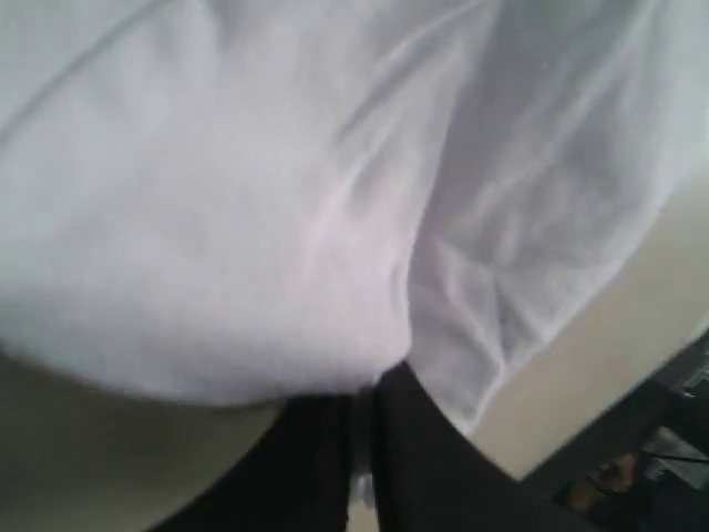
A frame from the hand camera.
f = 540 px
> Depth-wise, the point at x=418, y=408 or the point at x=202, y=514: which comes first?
The point at x=202, y=514
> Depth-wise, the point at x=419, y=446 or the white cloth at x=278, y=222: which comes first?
The point at x=419, y=446
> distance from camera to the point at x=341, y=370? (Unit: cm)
Roughly 10.2 cm
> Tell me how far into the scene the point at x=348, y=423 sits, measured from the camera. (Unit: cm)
Roughly 9.1 cm
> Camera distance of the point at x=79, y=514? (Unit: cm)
Roughly 10.6 cm
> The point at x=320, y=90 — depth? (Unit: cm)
Roughly 9.8 cm
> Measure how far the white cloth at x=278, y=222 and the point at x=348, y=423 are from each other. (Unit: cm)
Roughly 3.8 cm
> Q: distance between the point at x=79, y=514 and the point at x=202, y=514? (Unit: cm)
Roughly 6.2 cm
